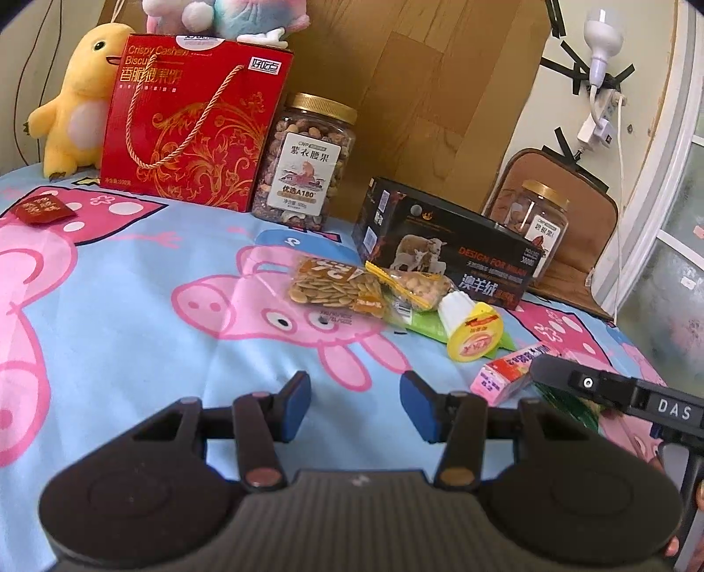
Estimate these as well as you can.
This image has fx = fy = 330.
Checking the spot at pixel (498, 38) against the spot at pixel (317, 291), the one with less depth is the spot at pixel (317, 291).
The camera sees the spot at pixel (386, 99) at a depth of 423 mm.
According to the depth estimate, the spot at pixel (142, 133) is 272 mm from the camera.
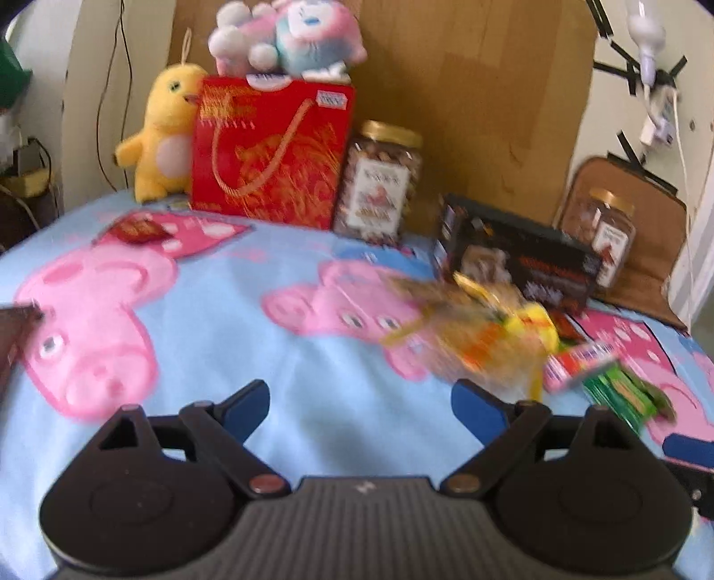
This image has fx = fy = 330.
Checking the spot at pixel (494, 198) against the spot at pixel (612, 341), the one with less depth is the spot at pixel (612, 341).
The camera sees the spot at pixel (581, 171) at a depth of 459 mm.
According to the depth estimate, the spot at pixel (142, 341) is 185 mm from the camera.
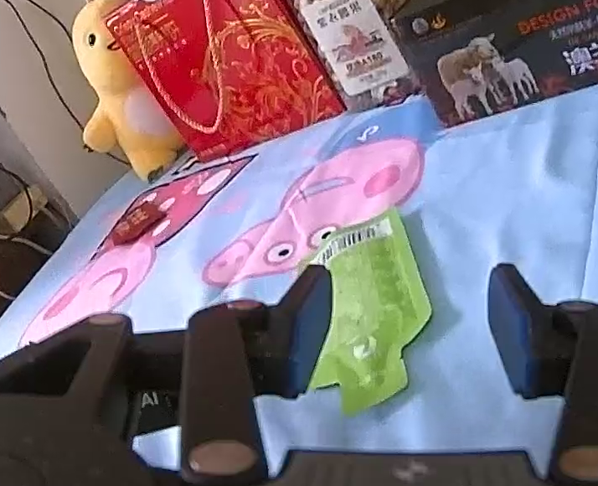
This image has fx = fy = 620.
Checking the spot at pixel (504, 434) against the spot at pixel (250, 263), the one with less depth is the spot at pixel (504, 434).
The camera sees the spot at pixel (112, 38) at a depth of 638 mm.
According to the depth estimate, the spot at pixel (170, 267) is 482 mm from the camera.
